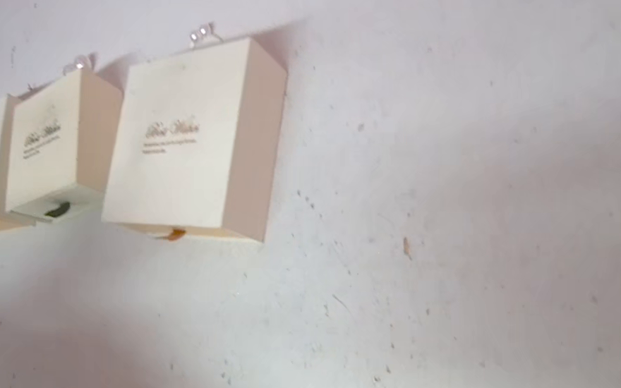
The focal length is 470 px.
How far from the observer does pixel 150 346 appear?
10.76 inches

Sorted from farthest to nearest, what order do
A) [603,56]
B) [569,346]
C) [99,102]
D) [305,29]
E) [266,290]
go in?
[99,102] → [305,29] → [266,290] → [603,56] → [569,346]

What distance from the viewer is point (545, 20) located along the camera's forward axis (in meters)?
0.216

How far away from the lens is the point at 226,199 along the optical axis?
0.229 m

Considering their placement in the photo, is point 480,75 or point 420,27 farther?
point 420,27

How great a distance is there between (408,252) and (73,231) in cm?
25.4

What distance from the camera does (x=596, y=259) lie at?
0.589 ft

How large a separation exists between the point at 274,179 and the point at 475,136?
4.10 inches

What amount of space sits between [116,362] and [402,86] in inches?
8.89

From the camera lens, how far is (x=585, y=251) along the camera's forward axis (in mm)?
182

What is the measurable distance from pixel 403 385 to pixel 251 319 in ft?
0.281

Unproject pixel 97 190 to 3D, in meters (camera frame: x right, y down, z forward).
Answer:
(-0.141, -0.002, 0.306)

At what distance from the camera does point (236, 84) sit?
24.5 cm

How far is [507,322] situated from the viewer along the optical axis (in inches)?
7.36

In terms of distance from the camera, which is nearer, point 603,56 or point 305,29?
point 603,56

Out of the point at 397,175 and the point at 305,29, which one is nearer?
the point at 397,175

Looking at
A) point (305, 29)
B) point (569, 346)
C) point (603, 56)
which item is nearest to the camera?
point (569, 346)

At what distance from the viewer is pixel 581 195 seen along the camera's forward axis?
0.189 m

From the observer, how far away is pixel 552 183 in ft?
0.638

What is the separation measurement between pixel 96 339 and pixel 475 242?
242 millimetres

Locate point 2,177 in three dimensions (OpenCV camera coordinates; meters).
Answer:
(-0.234, -0.011, 0.349)

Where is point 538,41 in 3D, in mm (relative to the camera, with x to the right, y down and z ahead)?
(95, -59, 214)

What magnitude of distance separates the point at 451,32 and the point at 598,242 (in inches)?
4.33
